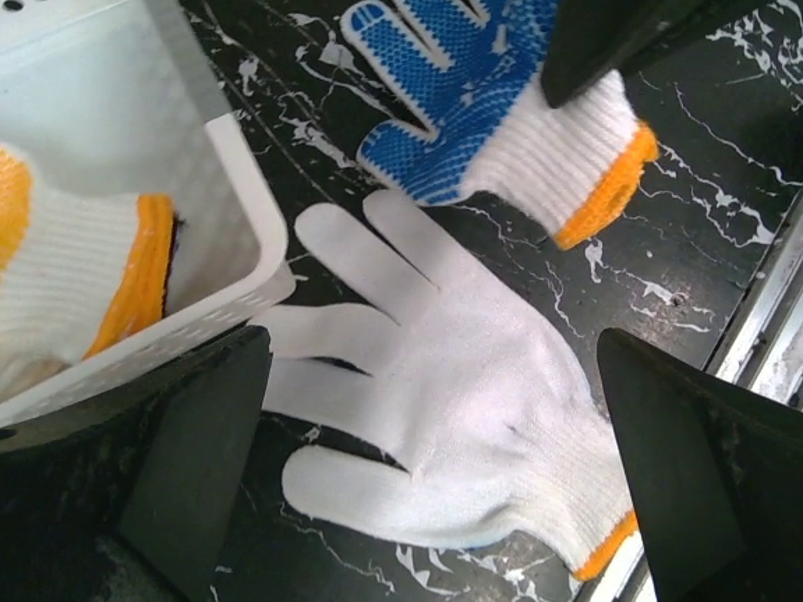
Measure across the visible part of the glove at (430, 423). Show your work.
Real size: about 18.9 cm
Endpoints: (298, 307), (599, 570)
Size in pixels = sqrt((599 - 298)^2 + (570 - 307)^2) = 400 px
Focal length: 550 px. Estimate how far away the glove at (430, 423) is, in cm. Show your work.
Depth = focal length * real size / size in pixels = 550 * 18.9 / 400 = 26.0 cm
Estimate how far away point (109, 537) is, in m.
0.079
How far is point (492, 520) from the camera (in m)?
0.255
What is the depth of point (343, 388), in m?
0.267
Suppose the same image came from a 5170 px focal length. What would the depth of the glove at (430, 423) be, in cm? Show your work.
Depth = focal length * real size / size in pixels = 5170 * 18.9 / 400 = 244.3 cm
